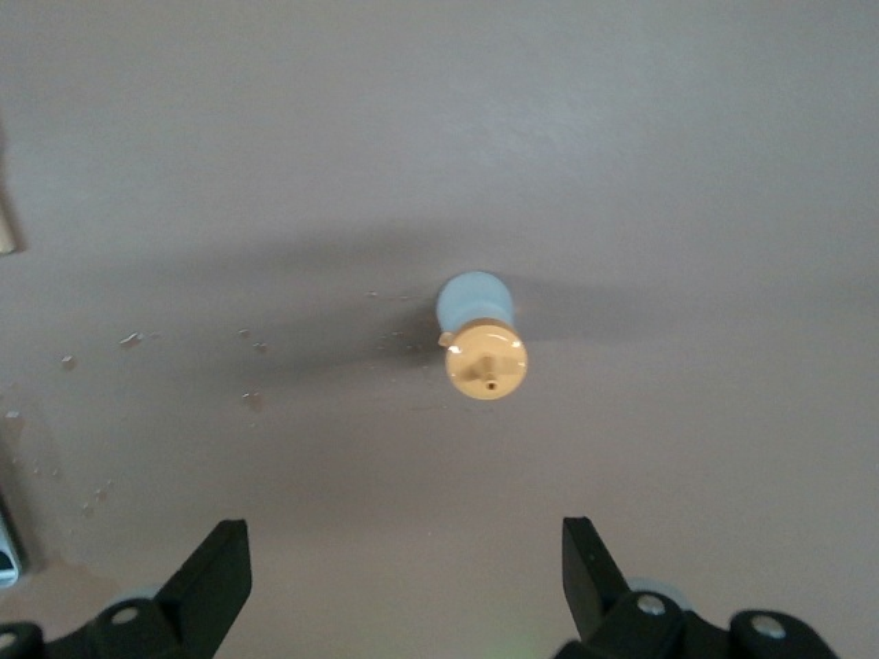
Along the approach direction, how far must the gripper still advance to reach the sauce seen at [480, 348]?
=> Looks like 0.186 m.
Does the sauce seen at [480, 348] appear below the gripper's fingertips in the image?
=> No.
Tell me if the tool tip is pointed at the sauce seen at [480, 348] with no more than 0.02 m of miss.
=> no
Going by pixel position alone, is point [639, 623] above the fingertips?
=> No.
